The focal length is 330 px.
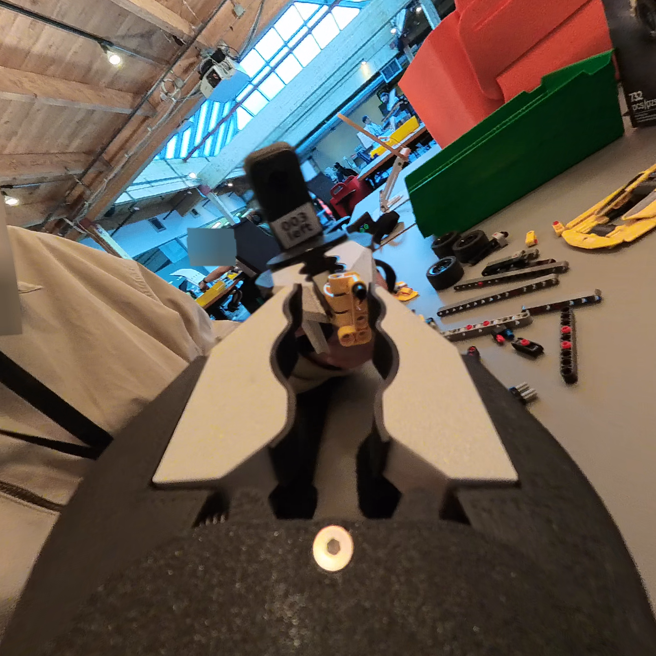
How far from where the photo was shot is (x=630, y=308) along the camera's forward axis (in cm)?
21.6

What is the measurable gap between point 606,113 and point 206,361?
0.57 m

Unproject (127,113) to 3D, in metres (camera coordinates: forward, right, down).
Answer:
(4.555, -2.735, -2.951)

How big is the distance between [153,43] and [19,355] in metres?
5.44

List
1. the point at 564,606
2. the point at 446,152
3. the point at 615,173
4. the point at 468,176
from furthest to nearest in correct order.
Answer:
1. the point at 446,152
2. the point at 468,176
3. the point at 615,173
4. the point at 564,606

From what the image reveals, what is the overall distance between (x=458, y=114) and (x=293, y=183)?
1.959ft

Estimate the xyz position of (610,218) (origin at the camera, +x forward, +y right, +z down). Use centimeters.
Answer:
(30.0, 26.9, -10.4)

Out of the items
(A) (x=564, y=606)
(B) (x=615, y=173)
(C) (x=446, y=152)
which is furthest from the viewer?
(C) (x=446, y=152)

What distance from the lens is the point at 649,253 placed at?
0.792 ft

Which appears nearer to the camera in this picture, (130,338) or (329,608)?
(329,608)

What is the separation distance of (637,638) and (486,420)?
0.121ft

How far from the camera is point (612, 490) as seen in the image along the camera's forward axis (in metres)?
0.15

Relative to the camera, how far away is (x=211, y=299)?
10.756 feet

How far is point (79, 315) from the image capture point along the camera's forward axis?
13.56 inches

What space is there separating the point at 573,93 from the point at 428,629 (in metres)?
0.57

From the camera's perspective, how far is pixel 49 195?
4873mm

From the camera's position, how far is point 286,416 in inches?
3.01

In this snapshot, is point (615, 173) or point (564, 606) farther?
point (615, 173)

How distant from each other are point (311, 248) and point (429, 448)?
22.1 centimetres

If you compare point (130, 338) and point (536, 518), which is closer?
point (536, 518)

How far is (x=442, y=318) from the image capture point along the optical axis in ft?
1.19

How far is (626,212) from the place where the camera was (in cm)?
27.2

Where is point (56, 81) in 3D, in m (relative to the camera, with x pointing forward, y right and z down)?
(3.568, -2.894, -2.641)
